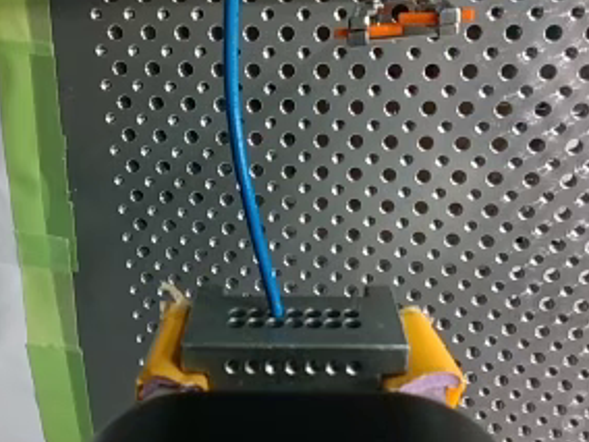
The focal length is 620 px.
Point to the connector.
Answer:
(295,328)

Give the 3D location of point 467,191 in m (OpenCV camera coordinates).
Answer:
(0.102, -0.017, 0.368)

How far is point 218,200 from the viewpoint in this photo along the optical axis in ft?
1.292

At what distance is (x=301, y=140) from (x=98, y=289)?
0.182 metres

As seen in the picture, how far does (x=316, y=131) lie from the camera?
14.48 inches

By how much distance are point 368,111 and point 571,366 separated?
212 millimetres

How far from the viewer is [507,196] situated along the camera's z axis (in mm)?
369

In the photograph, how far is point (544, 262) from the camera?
0.379 meters

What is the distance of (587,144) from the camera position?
34.8 centimetres

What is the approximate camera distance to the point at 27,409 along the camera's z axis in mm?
492

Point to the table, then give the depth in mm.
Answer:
[517,227], 372 mm

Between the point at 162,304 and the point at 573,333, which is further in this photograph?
the point at 162,304

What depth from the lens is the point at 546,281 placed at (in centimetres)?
38.3

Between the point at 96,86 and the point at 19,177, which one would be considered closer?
the point at 96,86

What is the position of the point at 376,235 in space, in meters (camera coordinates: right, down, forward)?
(0.051, 0.009, 0.388)

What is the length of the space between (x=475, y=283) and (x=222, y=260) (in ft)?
0.531

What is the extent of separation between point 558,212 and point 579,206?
0.012m

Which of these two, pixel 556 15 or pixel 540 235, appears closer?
pixel 556 15

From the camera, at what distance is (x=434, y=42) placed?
13.36 inches
